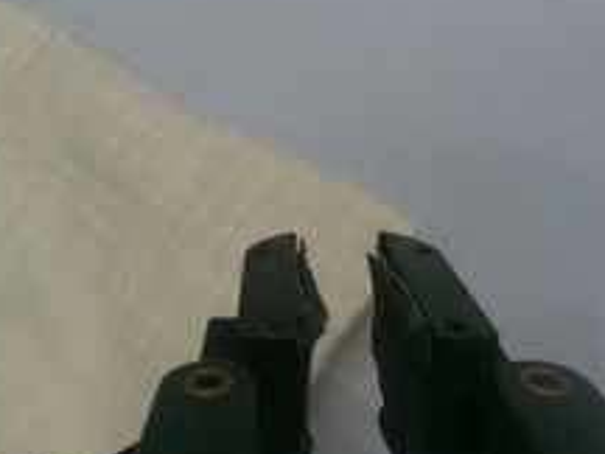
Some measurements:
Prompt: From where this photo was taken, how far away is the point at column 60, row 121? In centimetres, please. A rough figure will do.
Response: Maybe 22 cm.

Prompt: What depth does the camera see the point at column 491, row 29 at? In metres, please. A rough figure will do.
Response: Roughly 0.21 m from the viewpoint.

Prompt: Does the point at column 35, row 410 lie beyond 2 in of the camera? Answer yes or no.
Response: Yes.

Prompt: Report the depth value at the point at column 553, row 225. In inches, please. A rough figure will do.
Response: Depth: 6 in.

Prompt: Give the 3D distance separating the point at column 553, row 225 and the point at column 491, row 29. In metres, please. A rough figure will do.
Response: approx 0.08 m

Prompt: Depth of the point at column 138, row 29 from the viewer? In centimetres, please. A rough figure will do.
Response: Estimated at 25 cm.

